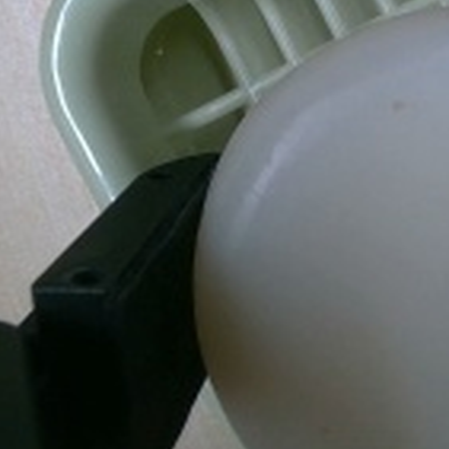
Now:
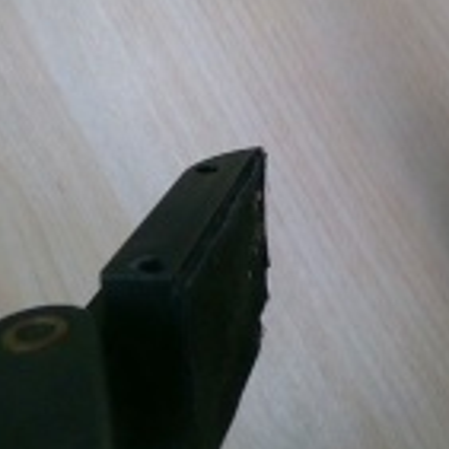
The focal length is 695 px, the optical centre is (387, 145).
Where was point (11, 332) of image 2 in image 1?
on the gripper
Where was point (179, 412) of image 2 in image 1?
on the gripper
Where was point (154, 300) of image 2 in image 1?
on the gripper
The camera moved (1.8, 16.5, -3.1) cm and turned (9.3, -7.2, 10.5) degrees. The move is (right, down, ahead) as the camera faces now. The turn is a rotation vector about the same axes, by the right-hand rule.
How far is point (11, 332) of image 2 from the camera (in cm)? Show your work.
Match in image 1: it moves with the camera, so can't triangulate
Depth by eye ~ 6.6 cm
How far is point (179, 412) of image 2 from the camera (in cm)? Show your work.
Match in image 1: it moves with the camera, so can't triangulate
Depth by eye ~ 7.1 cm
